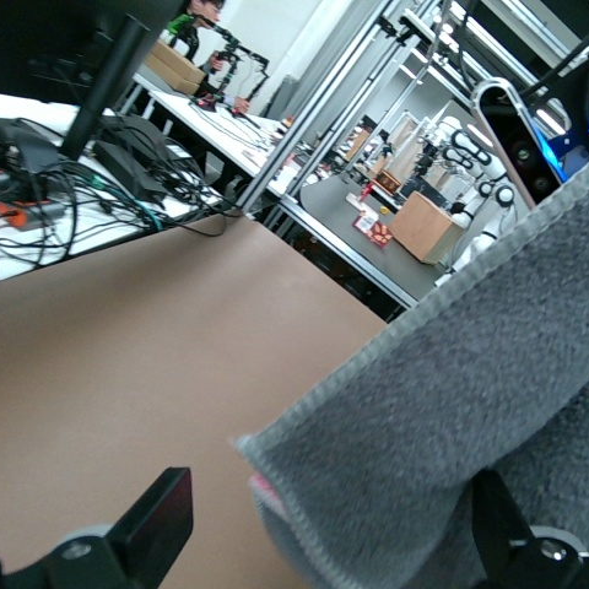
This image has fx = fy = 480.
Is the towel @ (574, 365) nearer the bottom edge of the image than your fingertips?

no

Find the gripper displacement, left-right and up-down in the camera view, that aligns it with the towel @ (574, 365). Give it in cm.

right: 7.2 centimetres, up: 4.5 centimetres

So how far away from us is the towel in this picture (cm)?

13.8 centimetres

